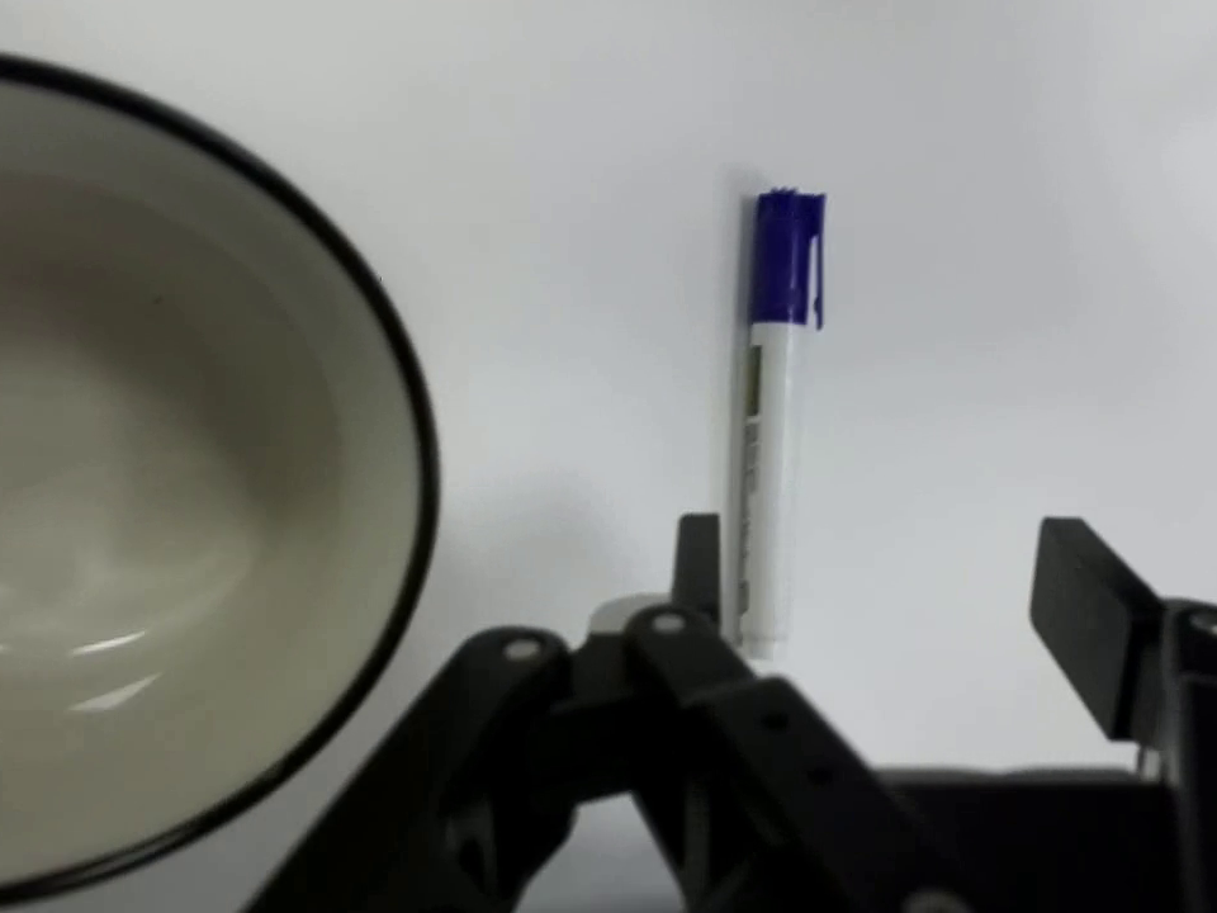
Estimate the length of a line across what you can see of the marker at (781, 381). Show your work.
Real size ≈ 13.4 cm
Edges: (763, 659), (794, 191)
Size in pixels = √((794 − 763)² + (659 − 191)²) = 469 px
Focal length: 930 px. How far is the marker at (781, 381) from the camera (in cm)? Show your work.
Depth = focal length × real size / size in pixels = 930 × 13.4 / 469 = 26.6 cm
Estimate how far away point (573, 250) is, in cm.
23.5
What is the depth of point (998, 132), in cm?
32.0
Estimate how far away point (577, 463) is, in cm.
23.8
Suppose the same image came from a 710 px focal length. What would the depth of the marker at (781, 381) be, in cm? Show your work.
Depth = focal length × real size / size in pixels = 710 × 13.4 / 469 = 20.3 cm
